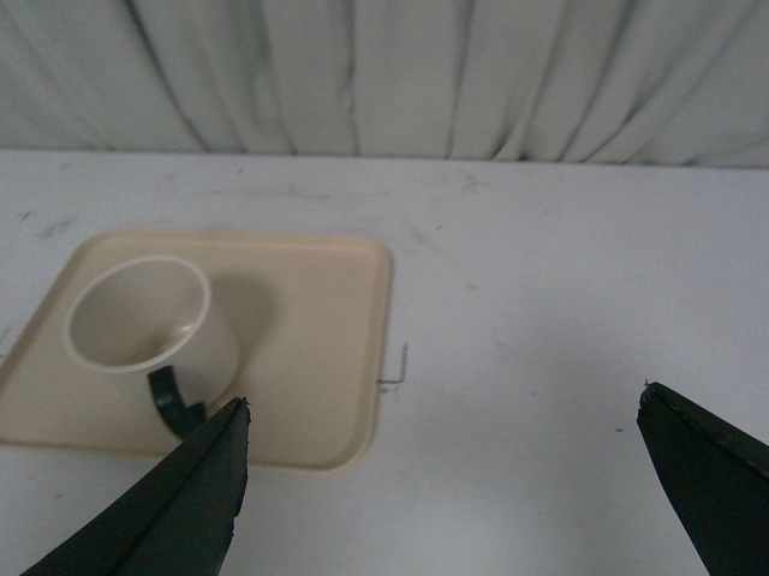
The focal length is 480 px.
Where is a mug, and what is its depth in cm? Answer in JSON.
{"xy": [158, 330], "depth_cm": 39.8}
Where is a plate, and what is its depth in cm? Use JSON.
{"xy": [326, 348], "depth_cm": 39.4}
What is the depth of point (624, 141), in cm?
48.5
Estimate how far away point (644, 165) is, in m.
0.528
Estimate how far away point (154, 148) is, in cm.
55.3
